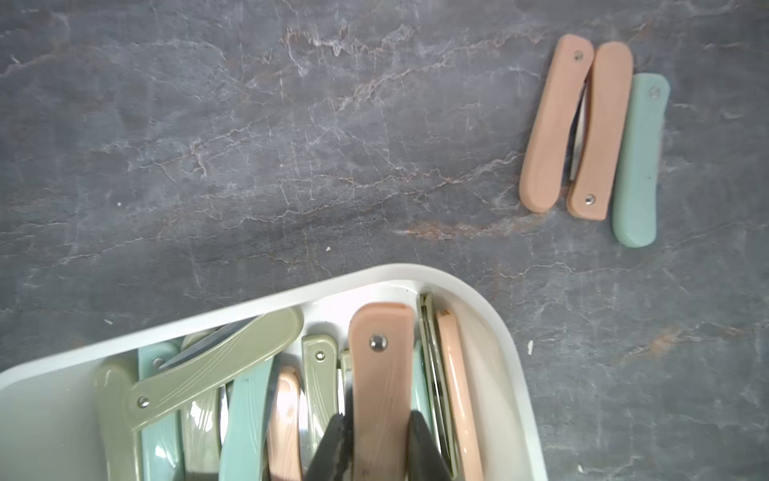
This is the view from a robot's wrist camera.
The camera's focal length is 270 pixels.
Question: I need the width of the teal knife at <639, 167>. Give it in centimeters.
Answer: The teal knife at <639, 167> is approximately 2.3 centimetres in width.

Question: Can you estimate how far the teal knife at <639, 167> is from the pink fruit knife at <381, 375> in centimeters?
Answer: The distance from the pink fruit knife at <381, 375> to the teal knife at <639, 167> is 19.7 centimetres.

